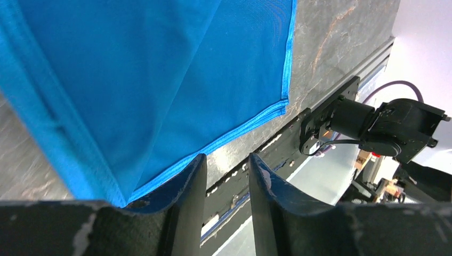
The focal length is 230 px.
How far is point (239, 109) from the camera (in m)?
0.237
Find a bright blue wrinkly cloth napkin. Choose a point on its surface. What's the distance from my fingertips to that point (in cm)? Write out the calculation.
Where the fingertips would meet: pixel (226, 157), depth ≈ 14.9 cm
Bright blue wrinkly cloth napkin: pixel (142, 79), depth ≈ 15.4 cm
Ahead = object depth - fingertip depth = 15.4 - 14.9 = 0.5 cm
Right of the fingertips ≈ -5.7 cm
Down from the fingertips ≈ -5.1 cm
Straight-line distance = √(ahead² + right² + down²) = √(0.5² + (-5.7)² + (-5.1)²) = 7.7 cm
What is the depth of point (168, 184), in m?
0.094
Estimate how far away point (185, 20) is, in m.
0.159
